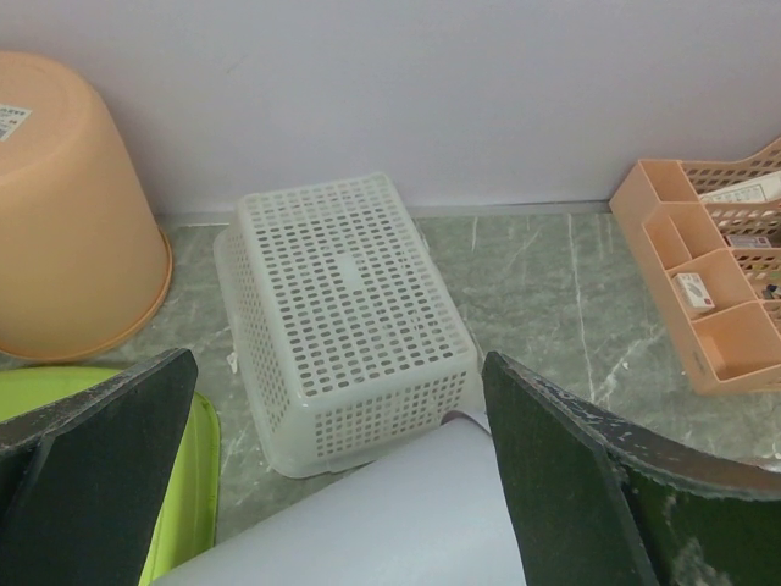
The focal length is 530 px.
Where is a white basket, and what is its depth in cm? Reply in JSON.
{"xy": [358, 357], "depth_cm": 52.2}
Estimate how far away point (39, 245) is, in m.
0.468
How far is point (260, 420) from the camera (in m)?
0.573
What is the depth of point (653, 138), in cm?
73.0
